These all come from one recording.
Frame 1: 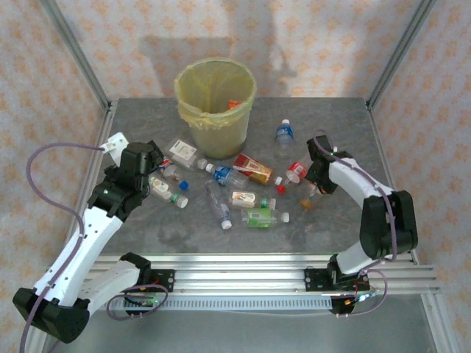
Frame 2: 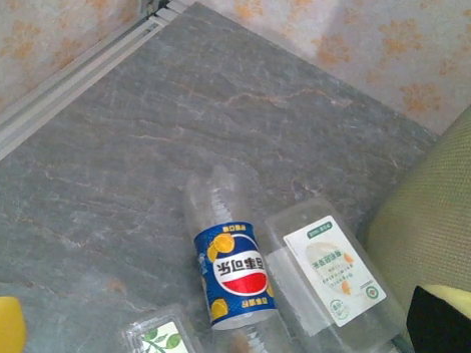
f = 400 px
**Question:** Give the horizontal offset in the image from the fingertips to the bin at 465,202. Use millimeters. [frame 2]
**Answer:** right by 183 mm

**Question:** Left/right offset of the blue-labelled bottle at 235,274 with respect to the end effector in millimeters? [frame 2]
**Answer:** right by 17 mm

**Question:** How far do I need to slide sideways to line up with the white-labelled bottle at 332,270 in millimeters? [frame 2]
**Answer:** right by 105 mm

